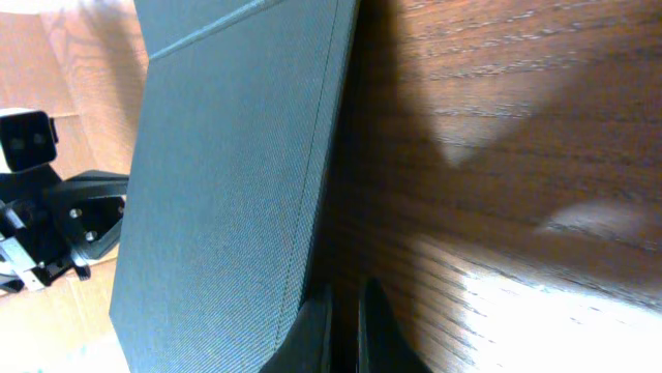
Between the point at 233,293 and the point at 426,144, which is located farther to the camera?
the point at 233,293

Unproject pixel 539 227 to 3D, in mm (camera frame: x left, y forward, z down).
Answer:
(-47, 74, 9)

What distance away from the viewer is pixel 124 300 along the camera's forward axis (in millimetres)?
206

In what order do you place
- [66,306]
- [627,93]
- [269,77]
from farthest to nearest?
[66,306] > [269,77] > [627,93]

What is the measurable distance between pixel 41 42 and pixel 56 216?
2.319 ft

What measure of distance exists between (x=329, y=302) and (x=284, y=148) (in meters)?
0.046

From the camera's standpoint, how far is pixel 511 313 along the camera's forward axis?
86 mm

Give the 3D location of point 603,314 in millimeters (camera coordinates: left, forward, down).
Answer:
(-58, 70, 27)

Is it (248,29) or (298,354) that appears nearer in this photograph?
(298,354)

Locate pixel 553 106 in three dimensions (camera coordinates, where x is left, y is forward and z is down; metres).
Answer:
(-0.044, 0.064, -0.015)

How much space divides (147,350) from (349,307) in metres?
0.109

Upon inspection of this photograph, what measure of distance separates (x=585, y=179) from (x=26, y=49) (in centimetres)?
99.3

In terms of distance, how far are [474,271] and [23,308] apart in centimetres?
109.0

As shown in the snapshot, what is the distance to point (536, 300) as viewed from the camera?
80 mm

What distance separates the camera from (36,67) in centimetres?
72.8

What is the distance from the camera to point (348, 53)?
89mm

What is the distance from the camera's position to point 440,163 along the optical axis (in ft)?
0.287

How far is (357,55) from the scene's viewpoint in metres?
0.096

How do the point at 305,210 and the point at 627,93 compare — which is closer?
the point at 627,93

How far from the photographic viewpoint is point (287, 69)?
10.4 centimetres

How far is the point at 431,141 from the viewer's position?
8.7cm

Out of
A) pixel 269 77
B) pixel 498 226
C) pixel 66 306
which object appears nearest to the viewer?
pixel 498 226

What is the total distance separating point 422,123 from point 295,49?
0.045 metres
